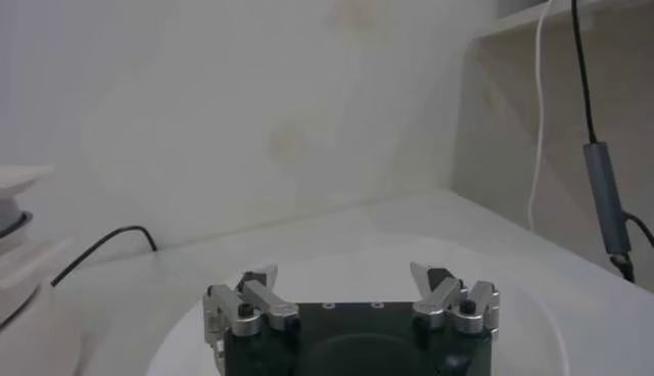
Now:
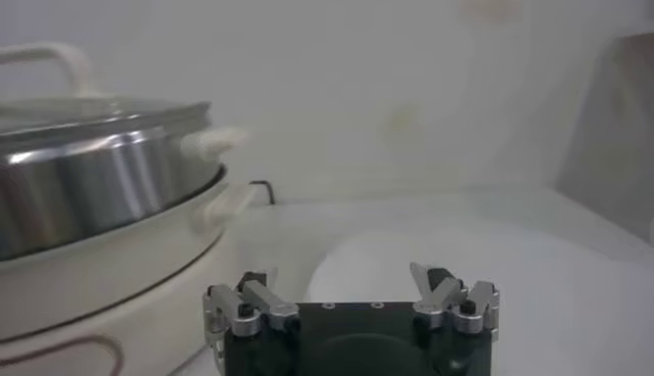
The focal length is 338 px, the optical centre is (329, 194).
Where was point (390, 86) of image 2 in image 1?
[267, 104]
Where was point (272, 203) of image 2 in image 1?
[154, 250]
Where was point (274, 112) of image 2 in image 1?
[138, 146]
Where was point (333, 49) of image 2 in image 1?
[196, 69]
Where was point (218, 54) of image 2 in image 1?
[54, 84]
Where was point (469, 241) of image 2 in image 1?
[360, 260]
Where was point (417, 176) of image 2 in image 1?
[313, 195]
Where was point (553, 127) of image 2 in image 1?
[436, 129]
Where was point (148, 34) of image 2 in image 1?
out of view
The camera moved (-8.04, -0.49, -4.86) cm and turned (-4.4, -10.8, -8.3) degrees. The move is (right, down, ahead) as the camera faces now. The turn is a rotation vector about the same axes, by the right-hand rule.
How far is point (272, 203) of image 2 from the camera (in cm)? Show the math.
In image 1: (154, 250)
Lens distortion: small
Corrected for the turn = (154, 250) rotated by (4.4, 10.8, 8.3) degrees = (225, 201)
Shift in x = 225 - 272 = -47 px
Pixels from centre = 225 - 329 = -104 px
Depth = (focal length * move right - pixels from centre * move ahead) / shift = (338 * (-8.04) - (-104) * (-4.86)) / (-47) = (-2717.52 - 505.44) / (-47) = -3222.96 / (-47) = 68.6 cm
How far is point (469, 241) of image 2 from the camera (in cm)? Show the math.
In image 1: (360, 260)
Lens distortion: small
Corrected for the turn = (360, 260) rotated by (4.4, 10.8, 8.3) degrees = (417, 244)
Shift in x = 417 - 469 = -52 px
Pixels from centre = 417 - 329 = 88 px
Depth = (focal length * move right - pixels from centre * move ahead) / shift = (338 * (-8.04) - 88 * (-4.86)) / (-52) = (-2717.52 - (-427.68)) / (-52) = -2289.84 / (-52) = 44.0 cm
